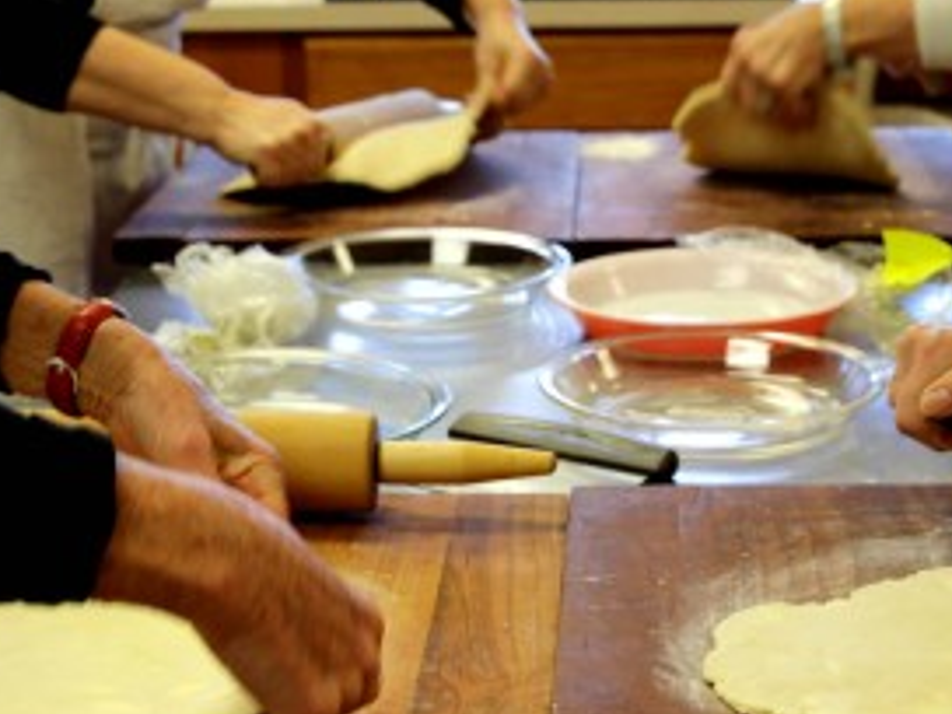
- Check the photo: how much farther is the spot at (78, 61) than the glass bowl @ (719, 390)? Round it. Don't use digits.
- forty-one centimetres
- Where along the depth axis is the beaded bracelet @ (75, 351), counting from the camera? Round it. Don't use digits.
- one hundred eighty centimetres
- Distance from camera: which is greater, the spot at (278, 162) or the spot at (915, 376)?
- the spot at (278, 162)
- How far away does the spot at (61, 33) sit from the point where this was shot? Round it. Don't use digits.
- two hundred forty-five centimetres
